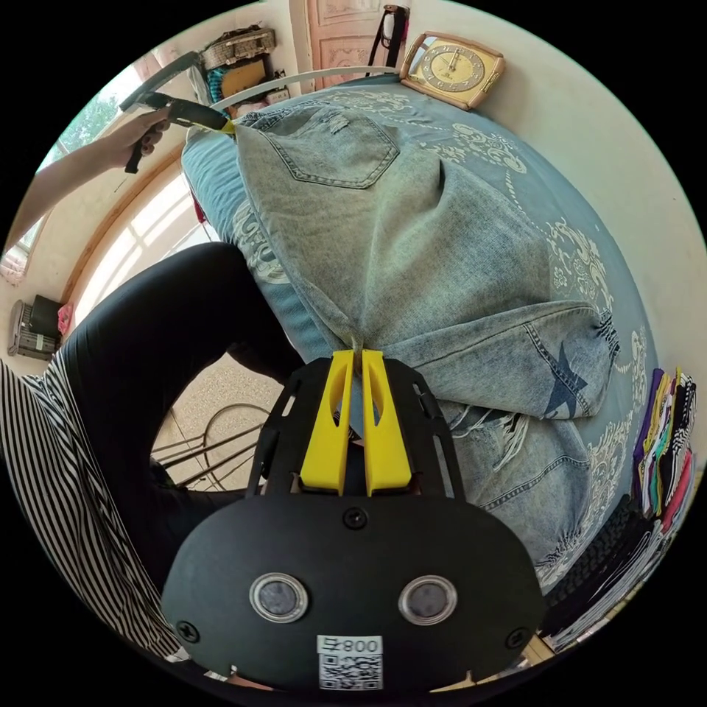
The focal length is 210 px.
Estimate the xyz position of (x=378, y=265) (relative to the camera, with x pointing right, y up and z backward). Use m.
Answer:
(0.019, 0.080, -0.167)

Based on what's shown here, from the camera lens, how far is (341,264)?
0.177 m

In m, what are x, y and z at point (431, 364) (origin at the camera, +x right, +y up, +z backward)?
(0.060, -0.004, -0.159)

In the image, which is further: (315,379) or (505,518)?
(505,518)

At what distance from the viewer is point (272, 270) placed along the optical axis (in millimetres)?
188

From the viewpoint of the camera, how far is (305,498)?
4.8 centimetres

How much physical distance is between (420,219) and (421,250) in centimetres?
4.1

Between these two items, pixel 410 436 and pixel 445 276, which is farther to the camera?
pixel 445 276

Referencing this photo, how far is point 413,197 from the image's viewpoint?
162 mm

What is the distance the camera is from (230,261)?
0.630 feet

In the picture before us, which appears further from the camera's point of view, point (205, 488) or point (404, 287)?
point (205, 488)

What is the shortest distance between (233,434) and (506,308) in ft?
2.601

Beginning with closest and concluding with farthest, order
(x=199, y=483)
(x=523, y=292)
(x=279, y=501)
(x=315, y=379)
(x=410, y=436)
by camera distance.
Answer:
(x=279, y=501), (x=410, y=436), (x=315, y=379), (x=523, y=292), (x=199, y=483)

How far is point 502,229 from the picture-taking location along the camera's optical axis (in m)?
0.140

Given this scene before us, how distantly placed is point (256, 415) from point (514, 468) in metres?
0.678

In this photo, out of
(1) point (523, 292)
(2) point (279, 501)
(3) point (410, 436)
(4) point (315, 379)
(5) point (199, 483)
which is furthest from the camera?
(5) point (199, 483)

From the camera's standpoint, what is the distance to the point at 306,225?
0.576ft

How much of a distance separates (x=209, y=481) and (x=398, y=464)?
911 millimetres

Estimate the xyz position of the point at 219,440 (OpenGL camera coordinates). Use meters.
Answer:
(-0.499, -0.294, -0.619)

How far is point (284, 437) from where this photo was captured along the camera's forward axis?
7.0 centimetres

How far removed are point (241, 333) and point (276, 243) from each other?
12.5 cm

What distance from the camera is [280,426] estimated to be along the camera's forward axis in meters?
0.074

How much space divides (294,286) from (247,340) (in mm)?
128
